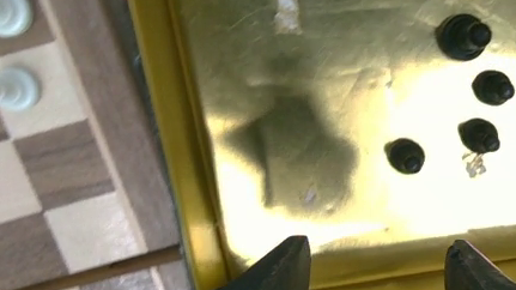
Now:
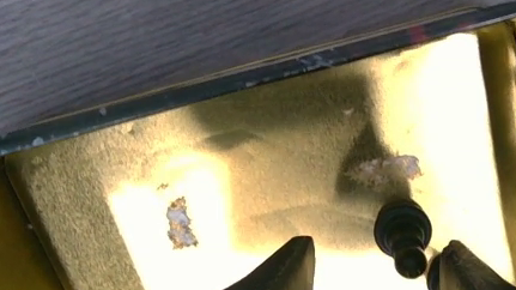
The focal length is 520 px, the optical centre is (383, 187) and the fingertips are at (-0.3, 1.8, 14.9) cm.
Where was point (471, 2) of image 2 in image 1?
out of view
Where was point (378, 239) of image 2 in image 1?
[445, 42]
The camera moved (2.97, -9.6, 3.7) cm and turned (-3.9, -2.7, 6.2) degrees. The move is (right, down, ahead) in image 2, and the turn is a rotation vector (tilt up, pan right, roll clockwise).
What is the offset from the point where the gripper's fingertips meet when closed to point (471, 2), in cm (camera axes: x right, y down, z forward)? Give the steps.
Same point in image 1: out of view, so can't triangulate
Depth by eye ≈ 16.1 cm
Right of the camera = (x - centre x) · depth / focal length = (471 - 383) · 16.1 / 520 = 2.7 cm
Down from the camera = (y - centre y) · depth / focal length = (2 - 187) · 16.1 / 520 = -5.7 cm
Offset = (right, down, depth) - fingertips = (2.7, -5.7, 16.1) - (-0.3, 1.8, 14.9) = (3.0, -7.5, 1.2) cm
Between the fingers? no
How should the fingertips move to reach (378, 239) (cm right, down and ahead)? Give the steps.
Same point in image 1: (445, 42)
Lens distortion: small
With the camera's turn undone = (445, 42) rotated by (3.9, 2.7, -6.2) degrees = (453, -5)
Shift in y = -5 - 239 = -244 px
Pixels from centre = -5 - 187 = -192 px
Depth = (focal length · move down - pixels from centre · move ahead) / shift = (520 · (-9.6) - (-192) · 3.7) / (-244) = (-4992 - (-710.4)) / (-244) = -4281.6 / (-244) = 17.5 cm
Right of the camera = (x - centre x) · depth / focal length = (378 - 383) · 17.5 / 520 = -0.2 cm
Down from the camera = (y - centre y) · depth / focal length = (239 - 187) · 17.5 / 520 = 1.8 cm
Offset = (right, down, depth) - fingertips = (-0.2, 1.8, 17.5) - (-0.3, 1.8, 14.9) = (0.1, 0.0, 2.6) cm
Between the fingers? no
